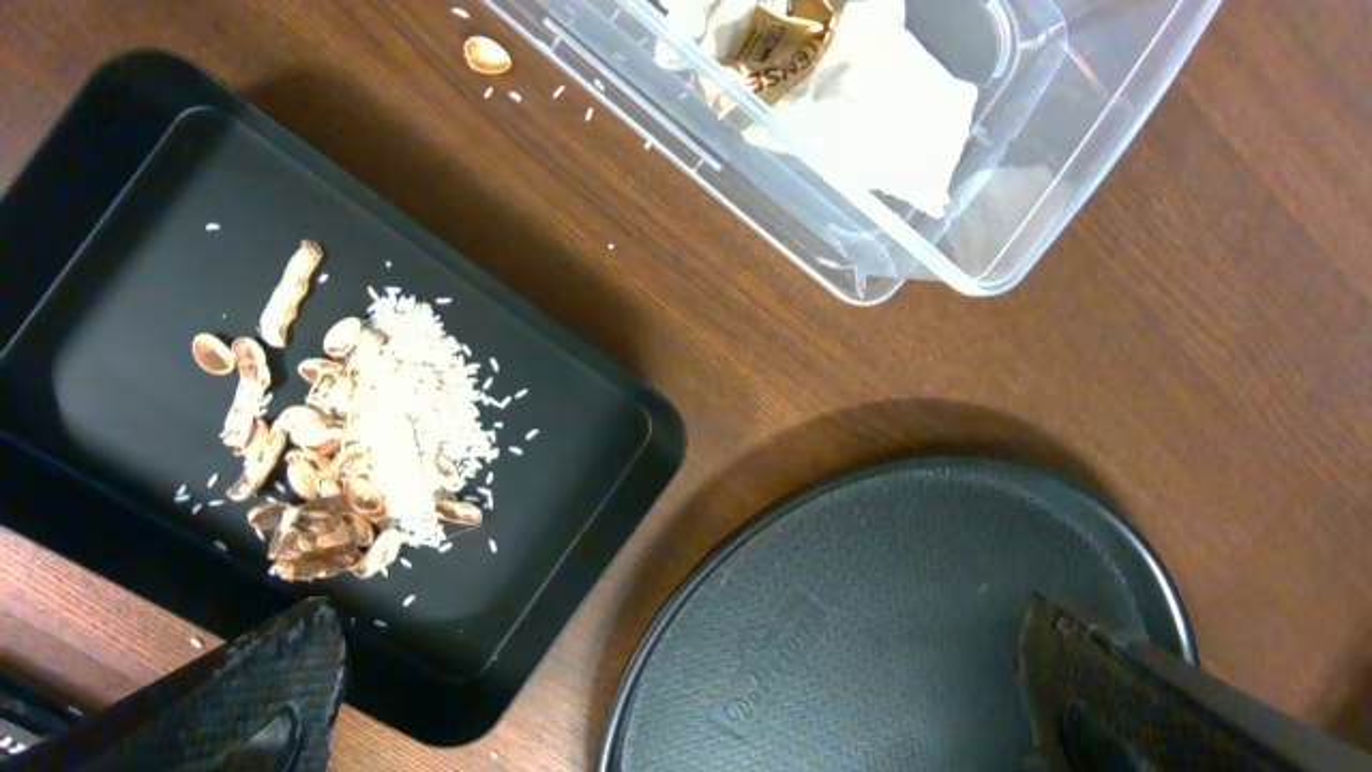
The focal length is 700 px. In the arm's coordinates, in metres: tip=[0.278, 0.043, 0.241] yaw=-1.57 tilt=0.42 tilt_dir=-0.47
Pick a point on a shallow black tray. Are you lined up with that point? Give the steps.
Shallow black tray: at (163, 161)
Where the gripper would land: (583, 411)
Gap right in the picture ≈ -0.179 m
Gap up in the picture ≈ 0.110 m
Picture right, in the arm's axes = (cos(yaw), sin(yaw)) = (cos(-1.57), sin(-1.57)) = (0.001, -1.000)
Picture up, in the arm's axes = (-sin(yaw), cos(yaw)) = (1.000, 0.001)
Move = gap right · picture right + gap up · picture up = -0.179 · (0.001, -1.000) + 0.110 · (1.000, 0.001) = (0.110, 0.179) m
New position = tip + move = (0.278, 0.043) + (0.110, 0.179) = (0.388, 0.222) m
Length of the move = √(0.110² + 0.179²) = 0.210 m
Lined up (within 0.02 m)? 0.210 ≥ 0.02, so no
